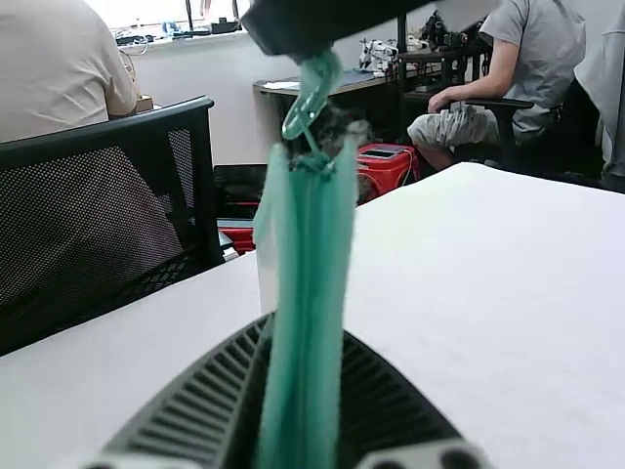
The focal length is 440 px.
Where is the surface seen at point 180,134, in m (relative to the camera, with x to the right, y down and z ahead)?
(-0.184, -0.140, 0.610)

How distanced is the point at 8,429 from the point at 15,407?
24mm

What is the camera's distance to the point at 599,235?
0.501 m

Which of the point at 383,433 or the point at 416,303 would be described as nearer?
the point at 383,433

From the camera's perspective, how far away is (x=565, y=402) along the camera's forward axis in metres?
0.308

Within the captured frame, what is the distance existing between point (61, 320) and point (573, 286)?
2.120ft

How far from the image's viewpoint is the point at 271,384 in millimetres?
102

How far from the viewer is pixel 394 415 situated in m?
0.091

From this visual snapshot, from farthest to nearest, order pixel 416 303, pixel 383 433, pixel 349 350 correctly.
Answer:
1. pixel 416 303
2. pixel 349 350
3. pixel 383 433

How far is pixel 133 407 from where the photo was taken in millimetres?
352

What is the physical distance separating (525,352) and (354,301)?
0.519 ft

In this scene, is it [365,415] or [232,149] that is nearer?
[365,415]

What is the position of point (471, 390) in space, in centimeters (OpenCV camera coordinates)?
(11.6, 11.4, 32.6)

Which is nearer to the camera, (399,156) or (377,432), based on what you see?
(377,432)

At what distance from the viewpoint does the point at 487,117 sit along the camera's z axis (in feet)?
6.271

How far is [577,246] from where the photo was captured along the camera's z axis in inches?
19.18

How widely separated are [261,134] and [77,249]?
214.9cm

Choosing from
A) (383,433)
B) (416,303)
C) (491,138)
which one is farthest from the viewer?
(491,138)

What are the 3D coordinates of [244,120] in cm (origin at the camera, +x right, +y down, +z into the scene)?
(-40.0, -66.7, 255.7)

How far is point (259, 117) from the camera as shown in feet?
8.524

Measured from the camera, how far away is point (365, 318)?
417mm

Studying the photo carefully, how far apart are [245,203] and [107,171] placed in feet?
3.269

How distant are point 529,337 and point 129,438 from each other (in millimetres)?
361
